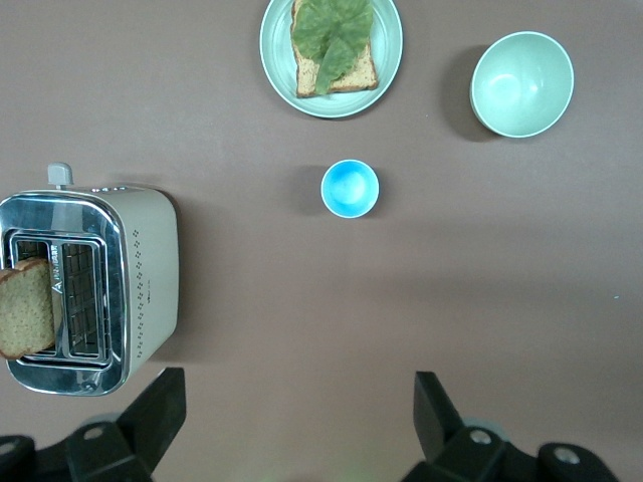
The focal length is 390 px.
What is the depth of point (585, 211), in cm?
59.8
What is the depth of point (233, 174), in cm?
59.6
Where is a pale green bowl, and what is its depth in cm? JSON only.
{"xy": [523, 75], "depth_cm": 54.7}
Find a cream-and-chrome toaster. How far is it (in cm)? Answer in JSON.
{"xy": [108, 240], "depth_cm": 43.7}
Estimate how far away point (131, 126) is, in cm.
58.4
